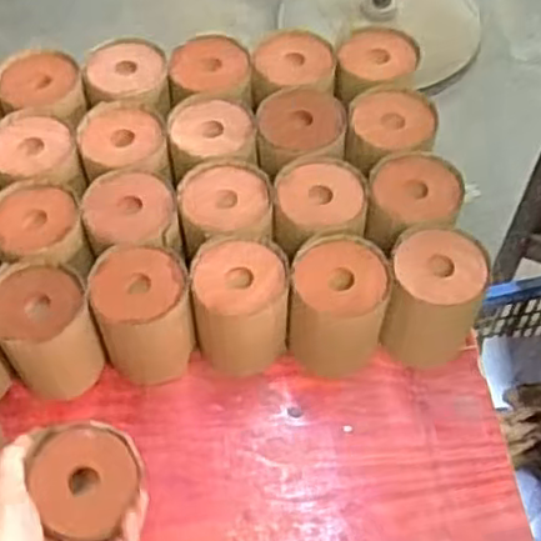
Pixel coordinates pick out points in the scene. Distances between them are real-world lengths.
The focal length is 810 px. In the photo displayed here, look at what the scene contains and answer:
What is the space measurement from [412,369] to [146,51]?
1.344 feet

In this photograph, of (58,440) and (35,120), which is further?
(35,120)

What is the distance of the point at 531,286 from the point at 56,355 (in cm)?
59.3

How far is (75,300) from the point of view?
67.3 centimetres

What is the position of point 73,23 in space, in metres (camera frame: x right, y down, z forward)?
(-0.404, -0.505, 1.660)

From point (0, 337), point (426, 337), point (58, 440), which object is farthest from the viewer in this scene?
point (426, 337)

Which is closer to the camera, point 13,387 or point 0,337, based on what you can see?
point 0,337

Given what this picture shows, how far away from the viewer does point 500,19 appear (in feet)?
5.211

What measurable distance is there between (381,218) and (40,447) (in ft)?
1.154

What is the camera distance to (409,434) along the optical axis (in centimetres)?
71.2

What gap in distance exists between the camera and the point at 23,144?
29.70 inches

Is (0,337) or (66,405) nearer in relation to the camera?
(0,337)

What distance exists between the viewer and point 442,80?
1533 mm

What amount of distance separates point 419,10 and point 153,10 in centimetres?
52.1

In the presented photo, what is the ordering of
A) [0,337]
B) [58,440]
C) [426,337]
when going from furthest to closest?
[426,337] → [0,337] → [58,440]

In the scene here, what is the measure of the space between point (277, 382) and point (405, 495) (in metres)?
0.149

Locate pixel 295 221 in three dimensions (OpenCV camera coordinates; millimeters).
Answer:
(22, -43, 727)

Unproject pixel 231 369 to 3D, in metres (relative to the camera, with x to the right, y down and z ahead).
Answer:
(-0.034, 0.088, 0.715)

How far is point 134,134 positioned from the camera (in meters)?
0.768

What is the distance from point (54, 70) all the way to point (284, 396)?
1.312 ft

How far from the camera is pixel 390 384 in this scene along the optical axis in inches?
28.89

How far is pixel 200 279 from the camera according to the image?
68.3 cm

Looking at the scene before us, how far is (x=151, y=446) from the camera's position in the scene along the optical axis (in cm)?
70.4
